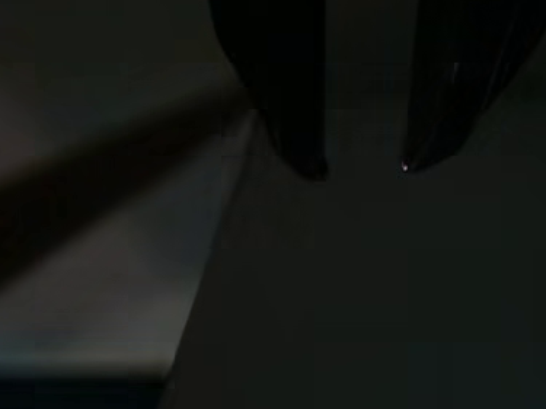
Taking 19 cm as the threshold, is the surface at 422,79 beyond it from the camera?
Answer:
No.
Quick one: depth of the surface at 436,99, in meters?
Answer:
0.083
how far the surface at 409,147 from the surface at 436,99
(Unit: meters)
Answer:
0.015
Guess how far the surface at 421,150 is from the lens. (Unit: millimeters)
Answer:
93
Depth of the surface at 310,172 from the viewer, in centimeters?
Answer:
9.9
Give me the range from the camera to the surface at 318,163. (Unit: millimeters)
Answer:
98
